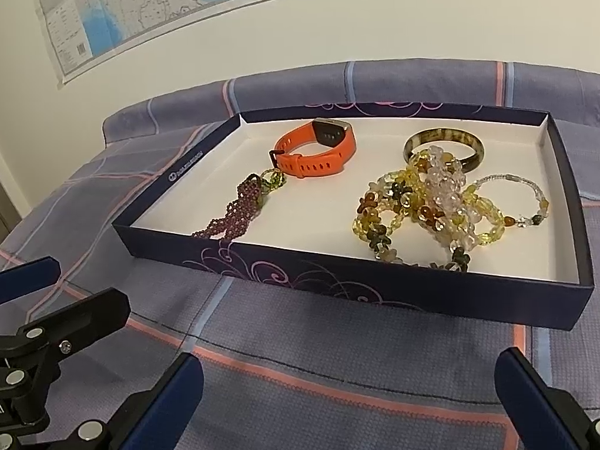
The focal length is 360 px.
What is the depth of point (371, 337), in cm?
16.3
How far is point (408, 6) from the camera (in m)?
0.31
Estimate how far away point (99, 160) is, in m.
0.42
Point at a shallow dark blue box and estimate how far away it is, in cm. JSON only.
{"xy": [470, 295], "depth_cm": 14.7}
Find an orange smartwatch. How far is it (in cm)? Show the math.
Location: (333, 133)
Endpoints: (270, 159), (354, 138)
Size in the image = sqrt((354 - 270)**2 + (159 - 138)**2) = 87 px
True size ~ 6.8 cm
Depth = focal length * true size / size in the image = 360 * 6.8 / 87 = 28.1 cm
